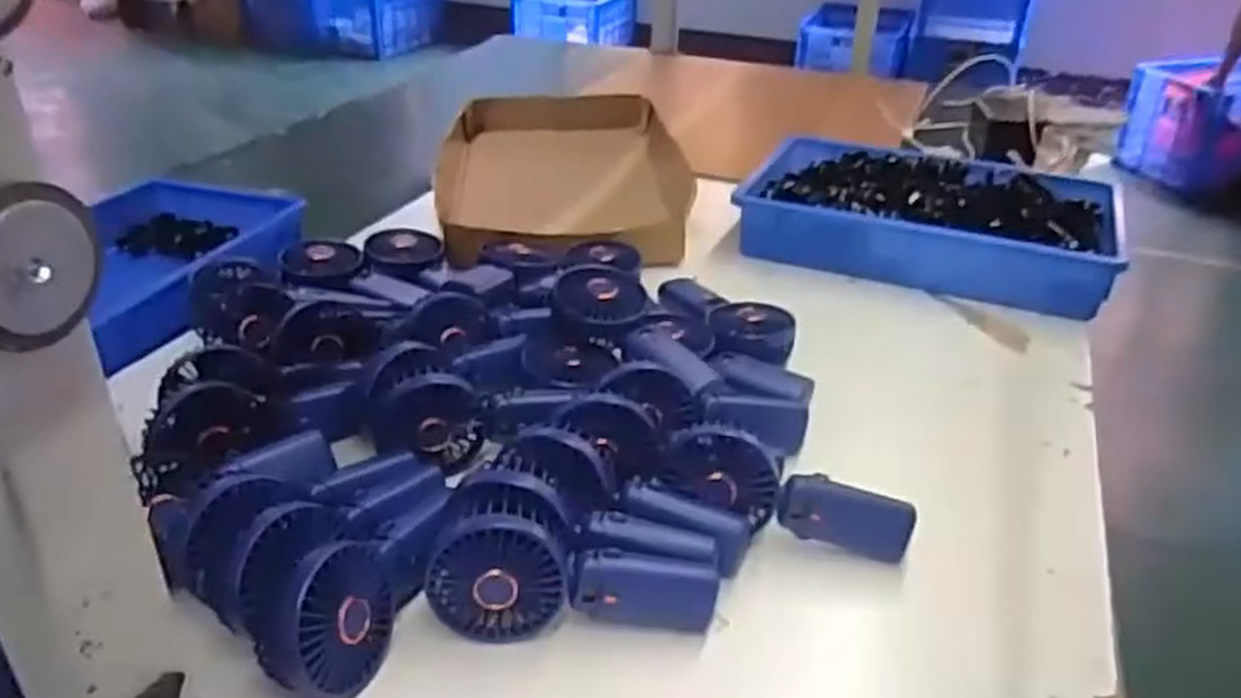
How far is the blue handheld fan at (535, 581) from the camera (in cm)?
61.1
